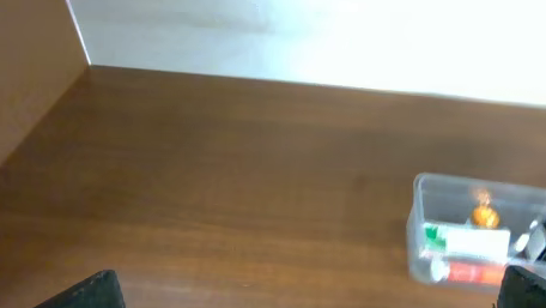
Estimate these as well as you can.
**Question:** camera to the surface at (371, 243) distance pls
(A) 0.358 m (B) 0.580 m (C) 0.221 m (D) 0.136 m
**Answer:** (B) 0.580 m

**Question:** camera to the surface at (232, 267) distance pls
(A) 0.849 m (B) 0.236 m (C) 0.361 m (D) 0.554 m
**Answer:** (D) 0.554 m

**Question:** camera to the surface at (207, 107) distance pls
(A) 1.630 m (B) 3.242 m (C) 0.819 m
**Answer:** (C) 0.819 m

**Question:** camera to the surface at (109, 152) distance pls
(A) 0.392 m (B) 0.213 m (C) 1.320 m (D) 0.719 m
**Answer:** (D) 0.719 m

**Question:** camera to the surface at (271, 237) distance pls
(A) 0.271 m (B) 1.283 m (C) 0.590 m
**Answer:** (C) 0.590 m

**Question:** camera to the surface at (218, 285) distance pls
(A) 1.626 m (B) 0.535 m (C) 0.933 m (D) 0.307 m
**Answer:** (B) 0.535 m

